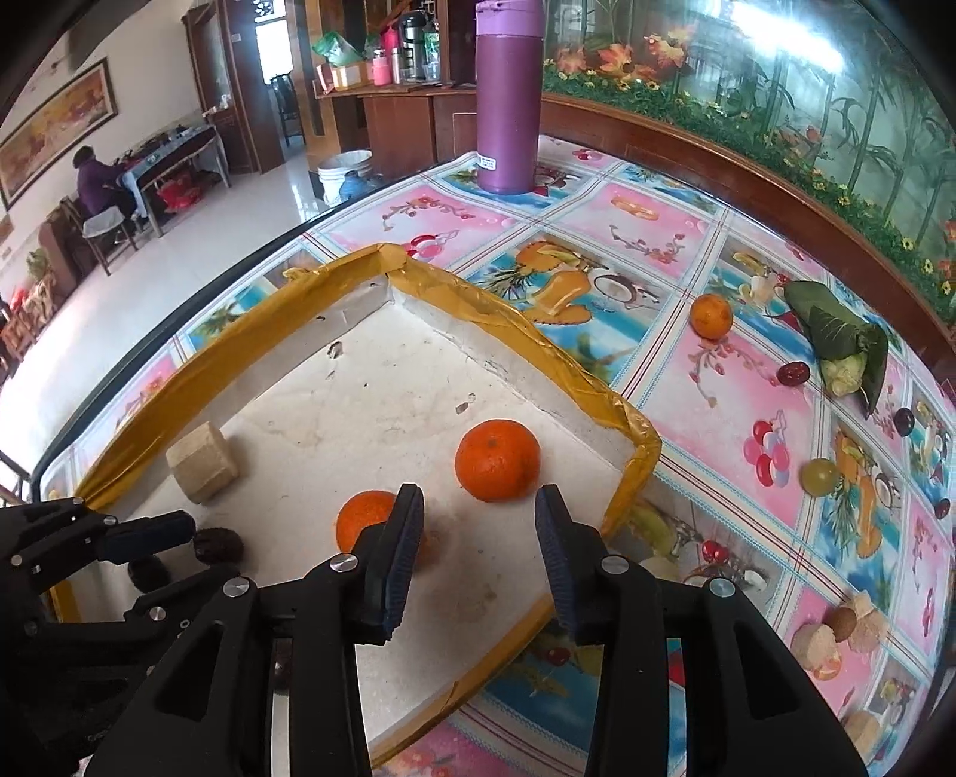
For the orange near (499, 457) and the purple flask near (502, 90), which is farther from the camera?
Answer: purple flask
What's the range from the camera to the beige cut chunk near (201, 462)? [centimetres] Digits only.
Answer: 13.9
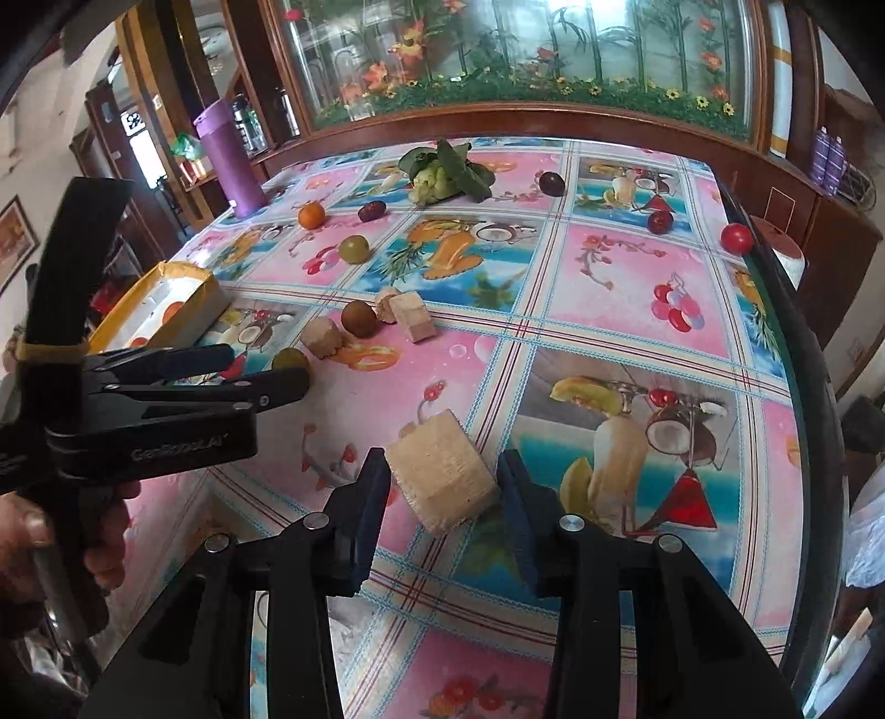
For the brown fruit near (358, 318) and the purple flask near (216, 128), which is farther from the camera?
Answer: purple flask
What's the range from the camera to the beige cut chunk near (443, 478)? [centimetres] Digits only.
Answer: 10.6
